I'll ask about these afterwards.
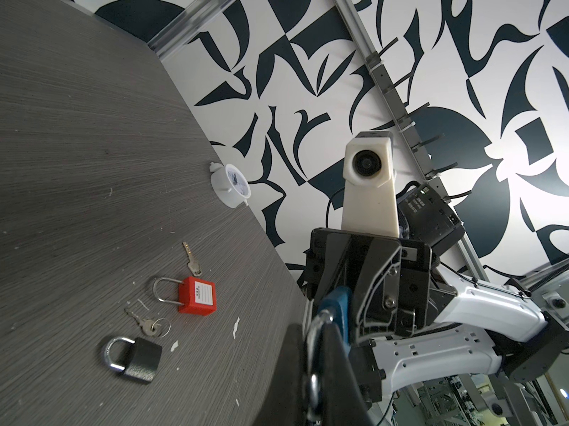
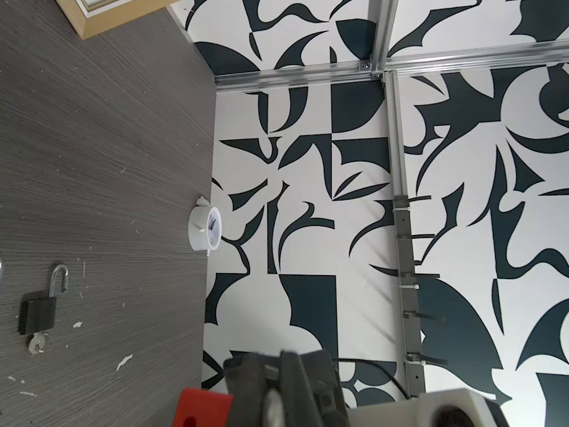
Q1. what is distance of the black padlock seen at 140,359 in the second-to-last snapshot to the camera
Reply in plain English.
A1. Approximately 24.7 centimetres.

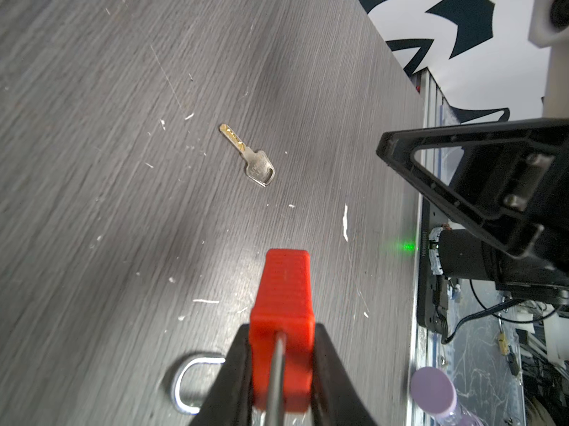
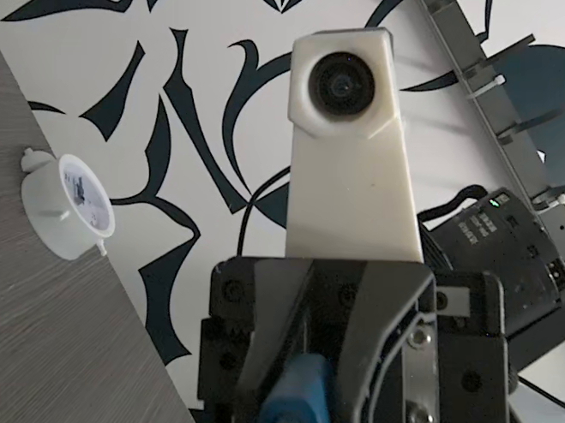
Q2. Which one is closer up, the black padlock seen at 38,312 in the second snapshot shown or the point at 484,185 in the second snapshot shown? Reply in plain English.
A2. The black padlock seen at 38,312 in the second snapshot shown.

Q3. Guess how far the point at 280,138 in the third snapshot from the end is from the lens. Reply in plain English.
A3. Somewhere near 83.6 centimetres.

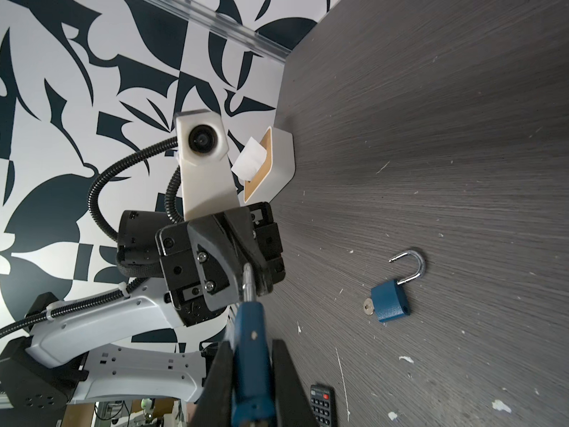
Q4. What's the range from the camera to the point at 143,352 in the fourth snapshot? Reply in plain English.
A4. That's 60.2 centimetres.

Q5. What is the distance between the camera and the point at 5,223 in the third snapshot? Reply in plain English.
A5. Roughly 9.8 centimetres.

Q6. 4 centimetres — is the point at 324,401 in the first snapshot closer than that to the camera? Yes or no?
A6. no

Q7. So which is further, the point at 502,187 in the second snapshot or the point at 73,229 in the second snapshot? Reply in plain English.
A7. The point at 502,187 in the second snapshot sits farther back.

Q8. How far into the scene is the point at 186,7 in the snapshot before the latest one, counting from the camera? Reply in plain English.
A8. I'd say 65.4 centimetres.

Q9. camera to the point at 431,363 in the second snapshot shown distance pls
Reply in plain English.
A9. The point at 431,363 in the second snapshot shown sits about 69.8 centimetres away.

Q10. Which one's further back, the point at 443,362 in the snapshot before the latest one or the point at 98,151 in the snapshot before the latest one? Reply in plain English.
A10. The point at 98,151 in the snapshot before the latest one is further.

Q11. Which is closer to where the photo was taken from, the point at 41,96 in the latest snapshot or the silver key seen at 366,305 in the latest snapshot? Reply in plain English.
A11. The silver key seen at 366,305 in the latest snapshot, by the look of it.

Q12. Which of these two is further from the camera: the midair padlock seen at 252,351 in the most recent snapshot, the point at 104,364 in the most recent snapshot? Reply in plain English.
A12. The point at 104,364 in the most recent snapshot is the more distant one.

